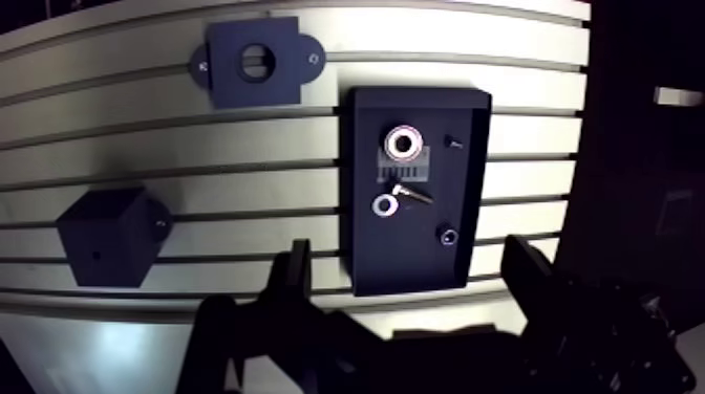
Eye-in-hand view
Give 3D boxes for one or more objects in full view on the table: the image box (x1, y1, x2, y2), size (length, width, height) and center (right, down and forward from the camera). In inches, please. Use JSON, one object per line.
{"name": "black block with hole", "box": [57, 188, 172, 287], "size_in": [3.7, 3.0, 2.8], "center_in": [-9.0, 1.3, 13.6]}
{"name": "black block with hole", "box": [189, 17, 325, 109], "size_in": [4.6, 2.9, 1.0], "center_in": [-3.2, -4.5, 12.7]}
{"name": "black box", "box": [341, 87, 491, 296], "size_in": [8.5, 5.4, 1.3], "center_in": [2.3, 0.1, 15.2]}

